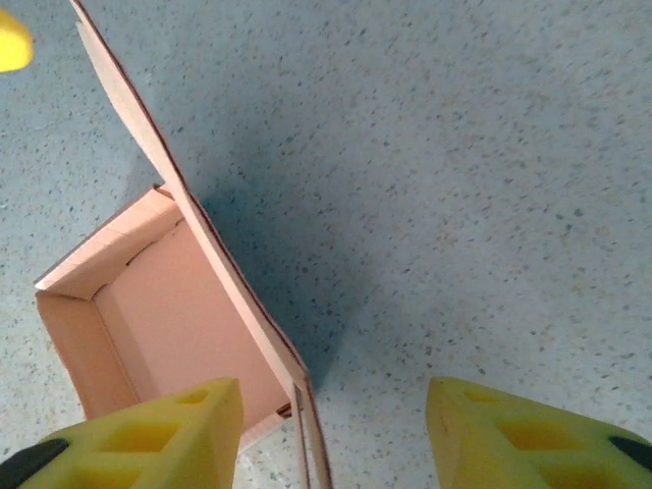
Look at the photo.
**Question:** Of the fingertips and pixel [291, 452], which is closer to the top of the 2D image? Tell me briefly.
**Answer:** The fingertips are closer to the top edge than pixel [291, 452].

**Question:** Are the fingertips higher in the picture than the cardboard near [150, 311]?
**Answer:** No.

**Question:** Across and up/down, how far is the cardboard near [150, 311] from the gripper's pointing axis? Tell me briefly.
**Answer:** Shift 12.0 centimeters to the left and 8.2 centimeters down.

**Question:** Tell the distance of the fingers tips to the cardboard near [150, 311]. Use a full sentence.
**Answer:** The distance from the fingertips to the cardboard near [150, 311] is 20.9 centimeters.

